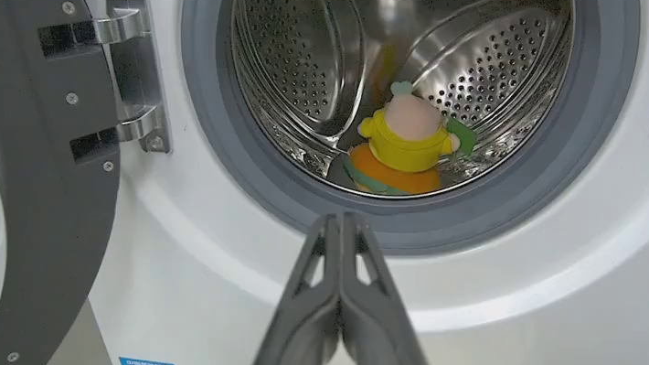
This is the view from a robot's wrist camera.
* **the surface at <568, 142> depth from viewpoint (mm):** 347
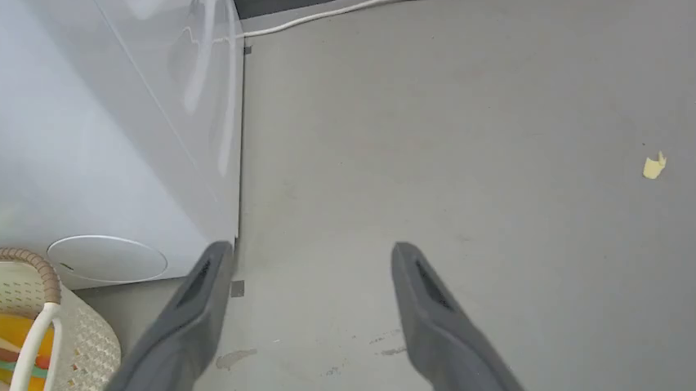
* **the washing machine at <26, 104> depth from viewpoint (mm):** 214
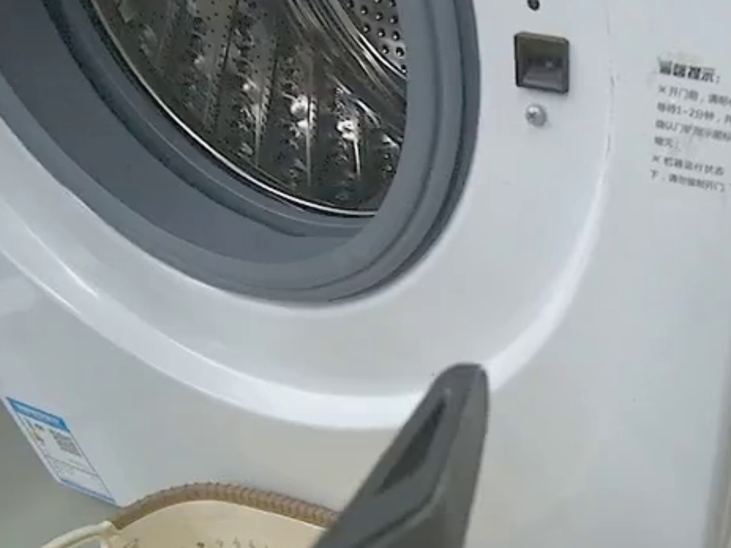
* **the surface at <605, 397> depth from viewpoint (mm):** 357
